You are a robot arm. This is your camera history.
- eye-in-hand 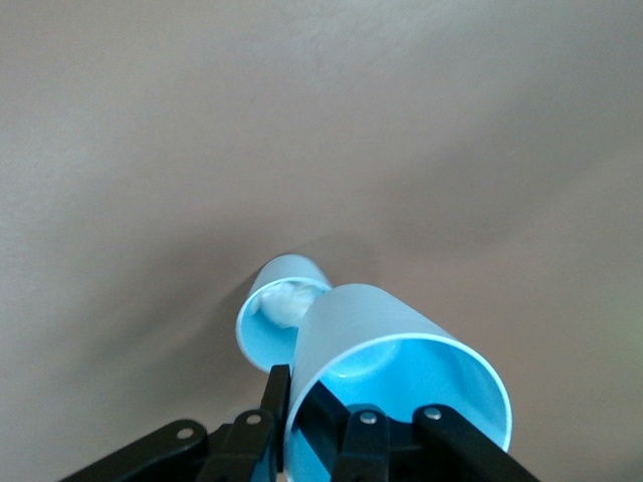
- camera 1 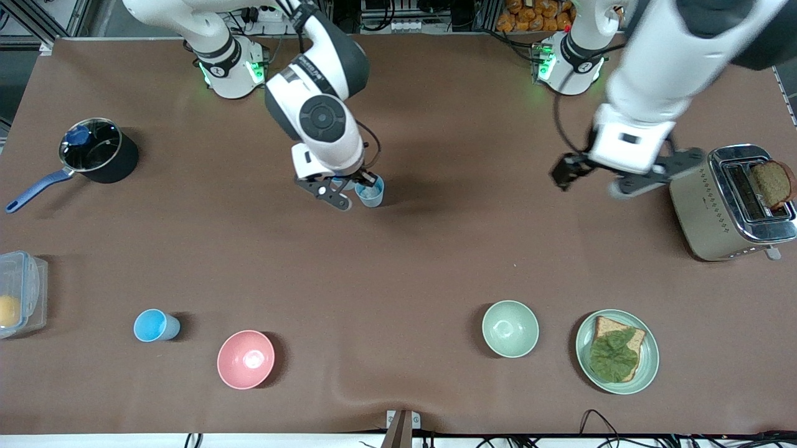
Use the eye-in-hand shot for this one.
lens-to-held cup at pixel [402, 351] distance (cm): 20.5
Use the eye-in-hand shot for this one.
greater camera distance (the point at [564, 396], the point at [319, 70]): point at [564, 396]
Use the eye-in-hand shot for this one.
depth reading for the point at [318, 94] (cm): 30.1
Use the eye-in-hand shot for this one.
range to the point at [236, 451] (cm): 9.6
